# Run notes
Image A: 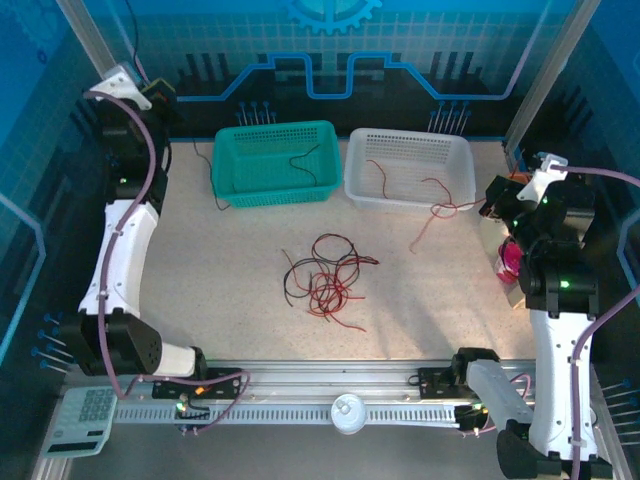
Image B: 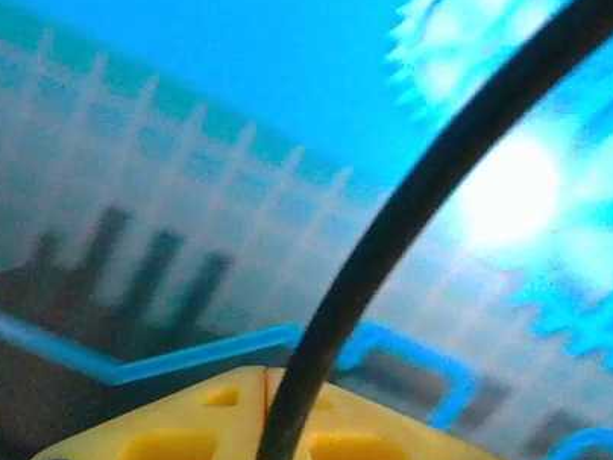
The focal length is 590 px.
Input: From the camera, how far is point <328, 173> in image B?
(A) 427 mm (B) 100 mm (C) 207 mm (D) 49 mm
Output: A
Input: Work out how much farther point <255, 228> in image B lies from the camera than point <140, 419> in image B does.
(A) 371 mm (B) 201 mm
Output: A
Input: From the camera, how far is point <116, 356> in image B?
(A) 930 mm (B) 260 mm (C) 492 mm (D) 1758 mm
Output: C
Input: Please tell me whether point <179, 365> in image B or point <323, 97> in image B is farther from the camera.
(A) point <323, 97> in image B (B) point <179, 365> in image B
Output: B
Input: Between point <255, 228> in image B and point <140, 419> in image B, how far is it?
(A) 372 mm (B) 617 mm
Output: A
